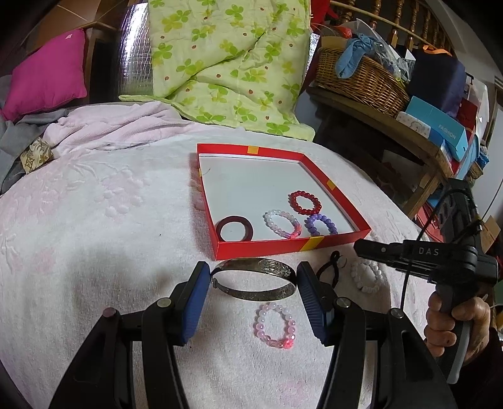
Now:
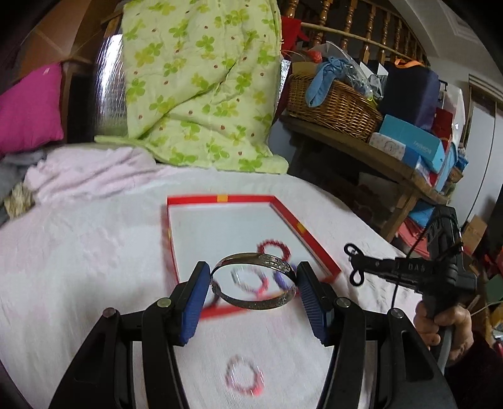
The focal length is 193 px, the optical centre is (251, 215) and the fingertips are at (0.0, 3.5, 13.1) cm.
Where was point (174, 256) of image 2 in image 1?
[204, 197]
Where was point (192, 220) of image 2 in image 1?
[222, 167]
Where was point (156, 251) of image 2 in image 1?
[184, 192]
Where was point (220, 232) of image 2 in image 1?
[251, 180]
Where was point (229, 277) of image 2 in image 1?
[262, 220]
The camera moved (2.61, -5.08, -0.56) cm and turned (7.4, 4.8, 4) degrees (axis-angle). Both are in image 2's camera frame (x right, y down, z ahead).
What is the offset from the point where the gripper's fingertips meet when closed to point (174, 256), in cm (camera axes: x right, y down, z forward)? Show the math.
Match in image 1: (204, 197)
Lens distortion: too large to triangulate
Depth ≈ 27.7 cm
Right of the camera ≈ -11.9 cm
Down from the camera ≈ 6.2 cm
From the fingertips = (right, down, depth) - fingertips = (-11.9, 6.2, 27.7) - (0.0, 3.5, 13.1) = (-11.9, 2.7, 14.6) cm
Would closing now pinch that exact spot? no
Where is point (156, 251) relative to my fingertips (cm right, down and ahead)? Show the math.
Match in image 1: (184, 192)
Lens distortion: too large to triangulate
Depth ≈ 28.8 cm
Right of the camera ≈ -15.6 cm
Down from the camera ≈ 5.8 cm
From the fingertips = (right, down, depth) - fingertips = (-15.6, 5.8, 28.8) - (0.0, 3.5, 13.1) = (-15.6, 2.3, 15.7) cm
Would closing now pinch that exact spot? no
